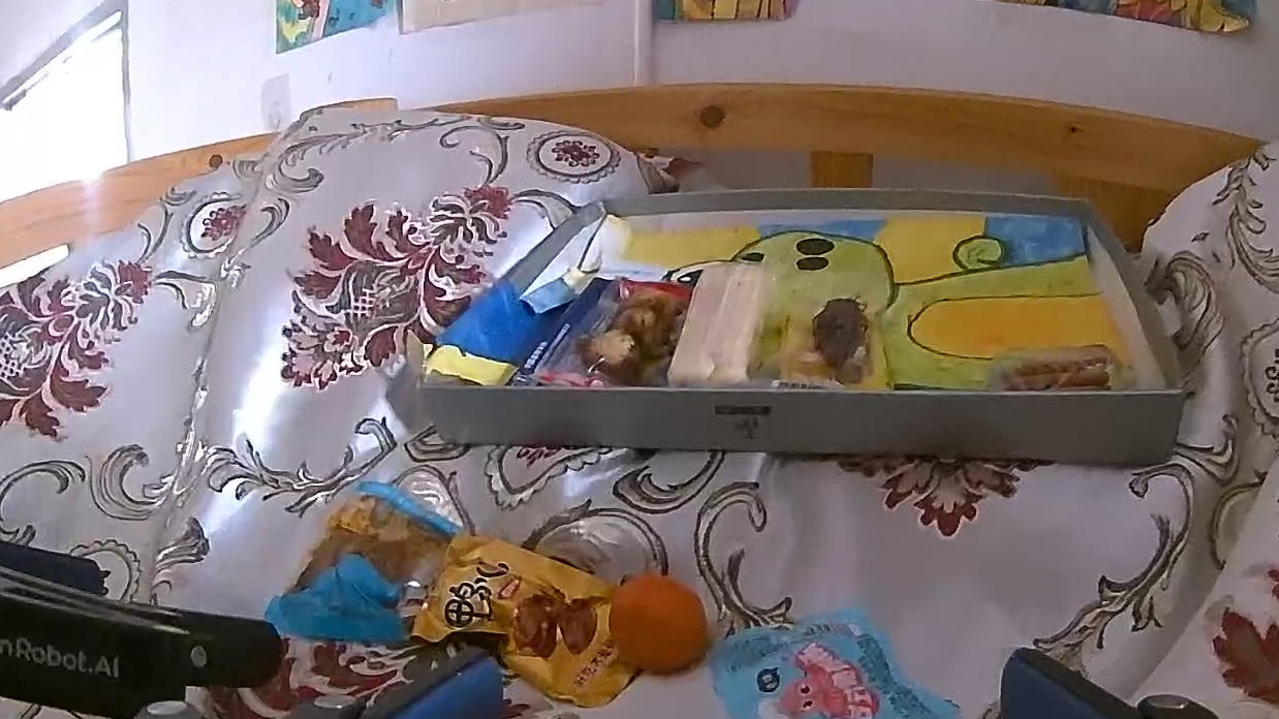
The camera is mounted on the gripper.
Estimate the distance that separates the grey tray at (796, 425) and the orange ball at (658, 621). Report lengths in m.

0.099

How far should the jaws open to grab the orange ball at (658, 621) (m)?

0.037

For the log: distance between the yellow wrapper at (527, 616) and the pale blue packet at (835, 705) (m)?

0.127

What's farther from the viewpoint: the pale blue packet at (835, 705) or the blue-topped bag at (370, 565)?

blue-topped bag

